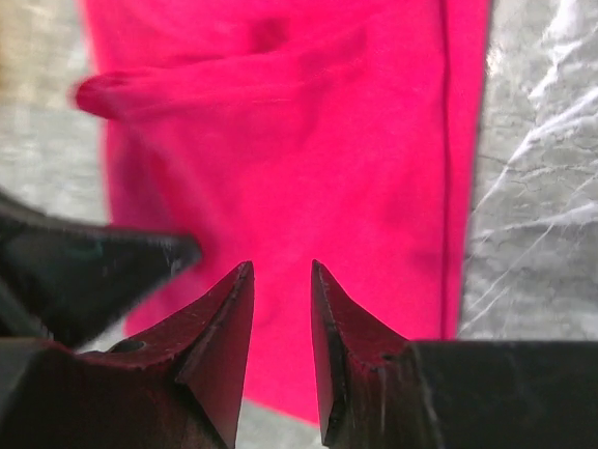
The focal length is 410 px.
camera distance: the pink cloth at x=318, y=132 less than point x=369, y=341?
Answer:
No.
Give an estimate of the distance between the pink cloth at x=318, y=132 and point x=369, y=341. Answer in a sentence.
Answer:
Between the pink cloth at x=318, y=132 and point x=369, y=341, the distance is 12.8 centimeters.
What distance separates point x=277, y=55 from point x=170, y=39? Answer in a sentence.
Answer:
The vector from point x=277, y=55 to point x=170, y=39 has a length of 6.6 centimeters.
